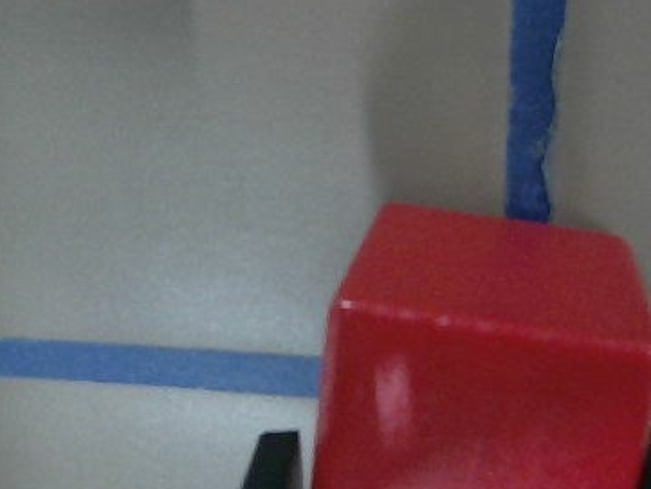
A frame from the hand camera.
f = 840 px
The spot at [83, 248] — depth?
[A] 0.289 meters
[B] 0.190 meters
B
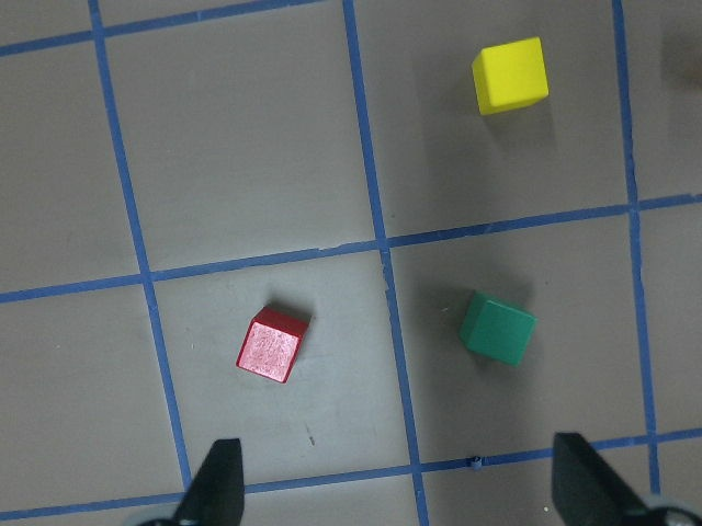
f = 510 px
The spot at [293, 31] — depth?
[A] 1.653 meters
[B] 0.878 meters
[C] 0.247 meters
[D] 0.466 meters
D
